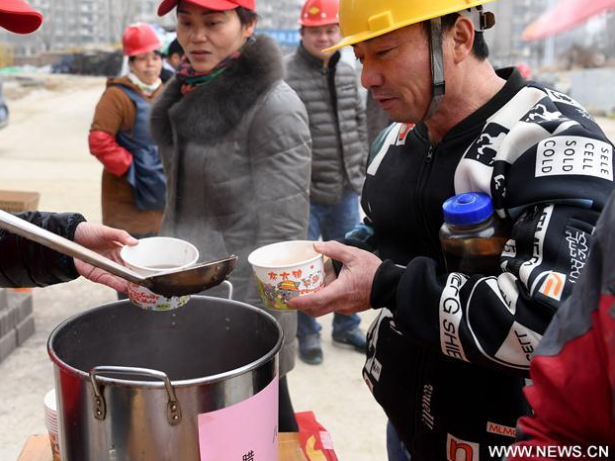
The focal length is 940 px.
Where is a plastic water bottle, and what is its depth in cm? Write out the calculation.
Position in the image: (472, 234)
Endpoints: (465, 193), (479, 272)
Size in pixels = sqrt((479 - 465)^2 + (272 - 193)^2) = 80 px
Physical size: about 12.8 cm
Depth = focal length * physical size / size in pixels = 940 * 12.8 / 80 = 150.4 cm
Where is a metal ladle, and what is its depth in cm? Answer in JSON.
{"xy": [64, 245], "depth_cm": 140.7}
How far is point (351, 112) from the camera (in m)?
3.448
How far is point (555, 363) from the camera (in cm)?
119.6
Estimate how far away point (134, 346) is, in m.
1.854
